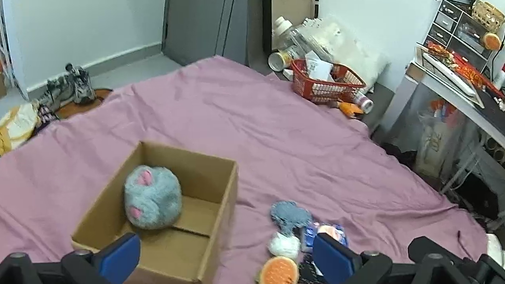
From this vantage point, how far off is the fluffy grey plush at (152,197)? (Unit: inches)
The fluffy grey plush at (152,197) sits about 14.8in away.

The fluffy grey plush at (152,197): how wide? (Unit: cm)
It measures about 8.2cm.

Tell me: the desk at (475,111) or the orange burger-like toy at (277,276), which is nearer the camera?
The orange burger-like toy is nearer the lens.

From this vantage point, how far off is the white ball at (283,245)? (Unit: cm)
38.6cm from the camera.

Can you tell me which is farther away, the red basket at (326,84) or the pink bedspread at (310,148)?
Probably the red basket.

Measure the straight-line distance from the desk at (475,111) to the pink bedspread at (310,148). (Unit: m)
0.397m or so.

